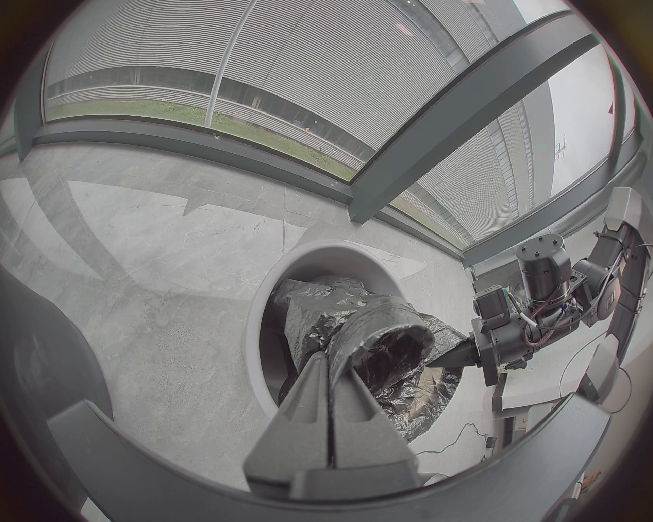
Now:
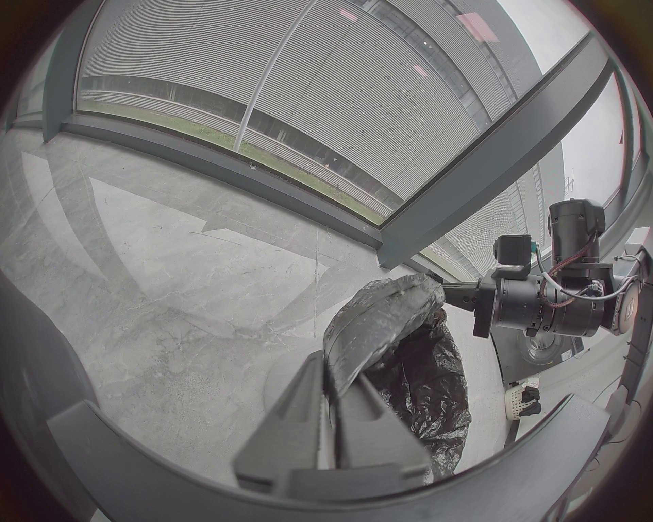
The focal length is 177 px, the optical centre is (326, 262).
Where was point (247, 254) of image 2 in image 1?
[216, 217]
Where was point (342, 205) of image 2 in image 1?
[309, 164]
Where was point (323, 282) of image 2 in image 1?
[291, 237]
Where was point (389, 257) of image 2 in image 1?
[360, 211]
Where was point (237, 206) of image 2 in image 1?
[205, 175]
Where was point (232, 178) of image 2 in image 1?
[198, 151]
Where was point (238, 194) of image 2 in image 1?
[205, 165]
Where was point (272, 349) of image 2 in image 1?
[244, 298]
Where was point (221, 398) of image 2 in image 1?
[202, 343]
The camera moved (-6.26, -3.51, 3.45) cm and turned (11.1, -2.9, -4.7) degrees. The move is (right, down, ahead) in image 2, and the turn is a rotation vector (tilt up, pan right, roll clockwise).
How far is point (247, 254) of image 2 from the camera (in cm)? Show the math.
Match in image 1: (216, 217)
Lens distortion: too large to triangulate
Estimated depth ≈ 37.1 cm
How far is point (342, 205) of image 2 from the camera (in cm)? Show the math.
Match in image 1: (309, 164)
Lens distortion: too large to triangulate
Estimated depth ≈ 60.9 cm
